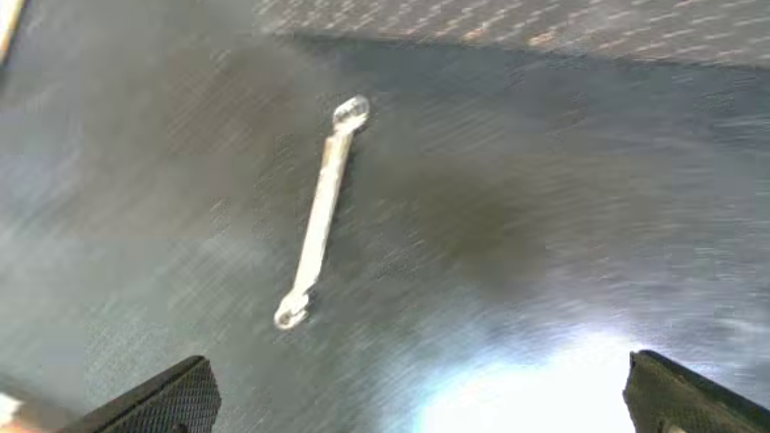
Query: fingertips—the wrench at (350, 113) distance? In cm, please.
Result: approx. 31.2 centimeters
